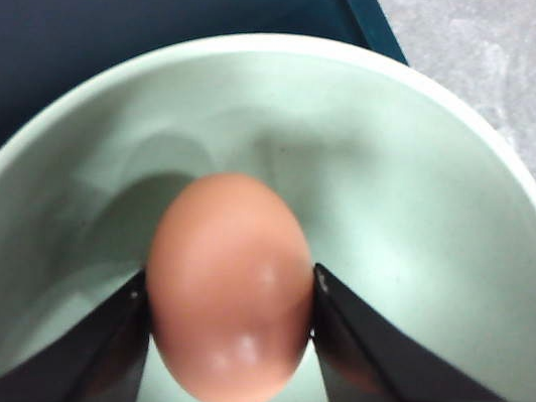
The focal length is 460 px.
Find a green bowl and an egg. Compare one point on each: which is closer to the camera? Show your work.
Green bowl: pixel (411, 198), depth ≈ 11.9 cm
Egg: pixel (230, 279), depth ≈ 9.7 cm
Comparison: 9.7 < 11.9
Closer: egg
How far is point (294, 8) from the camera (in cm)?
15.0
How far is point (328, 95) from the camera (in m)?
0.105
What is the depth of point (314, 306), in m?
0.112
